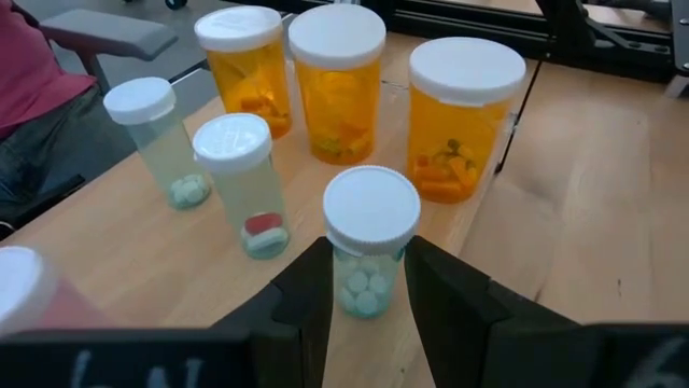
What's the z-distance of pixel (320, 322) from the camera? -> Looks like 7.4 centimeters.
